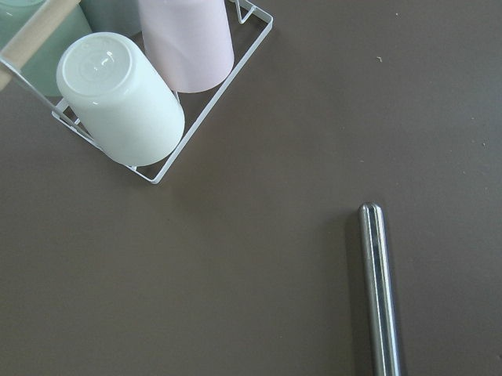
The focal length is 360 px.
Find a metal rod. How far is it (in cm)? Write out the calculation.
Pixel: (384, 337)
Endpoints: (367, 291), (390, 288)
Span in the image = √((390 - 367)² + (291 - 288)²) = 23 px
Physical span ≈ 2.2 cm
Depth = focal length × physical span / span in the image = 360 × 2.2 / 23 = 34.4 cm
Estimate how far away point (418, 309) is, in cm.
36.5
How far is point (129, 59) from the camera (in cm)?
23.1
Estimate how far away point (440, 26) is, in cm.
42.6
